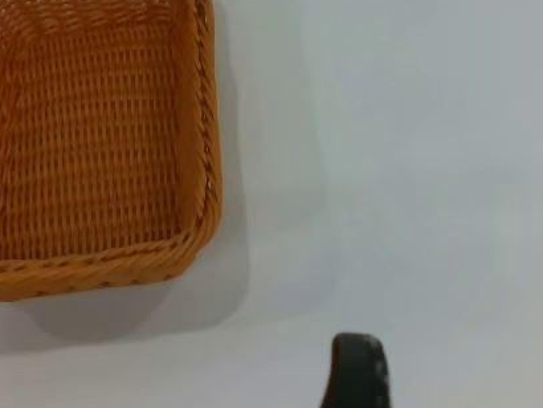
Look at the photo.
**What's the camera's distance to the surface at (521,141)?**
Roughly 558 mm.

**Depth estimate for the surface at (23,213), please.**
The surface at (23,213) sits about 554 mm away.

**What's the range from the camera to the surface at (133,366)?**
Its depth is about 496 mm.

**how far away is the surface at (509,196) from the camera in this shot**
Looks like 536 mm.

**quick q: the surface at (420,232) under 1000 mm from the cam? (yes/no)**
Yes.

**What depth does the camera see the surface at (535,273) at?**
507 mm, roughly.

